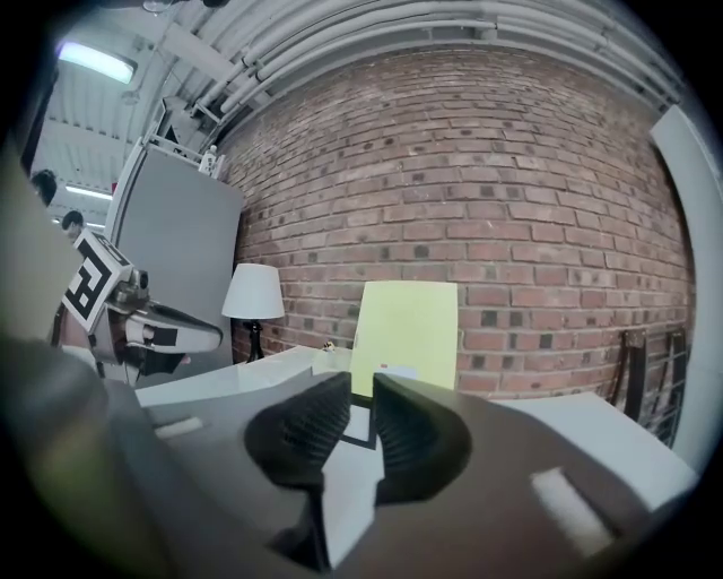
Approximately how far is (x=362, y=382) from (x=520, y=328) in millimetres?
425

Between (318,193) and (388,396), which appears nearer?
(388,396)

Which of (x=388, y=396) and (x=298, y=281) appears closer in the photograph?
(x=388, y=396)

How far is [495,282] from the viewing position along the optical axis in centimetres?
37.6

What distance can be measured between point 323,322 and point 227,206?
69.0 cm

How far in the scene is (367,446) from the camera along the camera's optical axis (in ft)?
0.81

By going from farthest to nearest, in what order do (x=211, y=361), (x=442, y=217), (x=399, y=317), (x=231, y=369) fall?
(x=211, y=361)
(x=231, y=369)
(x=442, y=217)
(x=399, y=317)

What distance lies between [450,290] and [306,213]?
55.9cm

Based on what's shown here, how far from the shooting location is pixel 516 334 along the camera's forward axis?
1.140ft

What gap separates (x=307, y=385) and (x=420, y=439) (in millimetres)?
63

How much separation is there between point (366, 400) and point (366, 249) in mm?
398

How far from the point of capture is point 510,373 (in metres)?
0.34

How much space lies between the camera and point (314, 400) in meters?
0.07

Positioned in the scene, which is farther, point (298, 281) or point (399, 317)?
point (298, 281)

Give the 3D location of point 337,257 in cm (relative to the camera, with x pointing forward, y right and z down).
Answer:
(54.5, -8.4, -10.3)

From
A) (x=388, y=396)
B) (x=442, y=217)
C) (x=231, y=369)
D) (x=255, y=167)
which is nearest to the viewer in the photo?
(x=388, y=396)

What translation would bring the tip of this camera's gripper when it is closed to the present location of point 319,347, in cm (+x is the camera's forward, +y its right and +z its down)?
(45.4, -14.4, 14.9)

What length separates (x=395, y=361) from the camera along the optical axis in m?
0.35

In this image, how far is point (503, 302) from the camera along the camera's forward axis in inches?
14.43

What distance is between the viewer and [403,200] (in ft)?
1.55

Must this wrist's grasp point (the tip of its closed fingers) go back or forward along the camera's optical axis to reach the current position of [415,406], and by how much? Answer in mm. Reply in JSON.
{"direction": "back", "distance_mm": 35}

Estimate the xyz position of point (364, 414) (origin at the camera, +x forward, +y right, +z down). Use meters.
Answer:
(0.251, 0.002, 0.212)

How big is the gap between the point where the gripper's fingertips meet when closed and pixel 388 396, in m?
0.03

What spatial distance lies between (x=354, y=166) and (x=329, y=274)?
398 mm

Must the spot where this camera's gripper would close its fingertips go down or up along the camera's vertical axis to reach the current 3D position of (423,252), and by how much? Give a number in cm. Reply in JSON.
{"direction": "up", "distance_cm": 15.3}

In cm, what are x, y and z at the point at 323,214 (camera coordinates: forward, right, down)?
(57.2, -14.1, -26.7)

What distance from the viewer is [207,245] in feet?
1.80
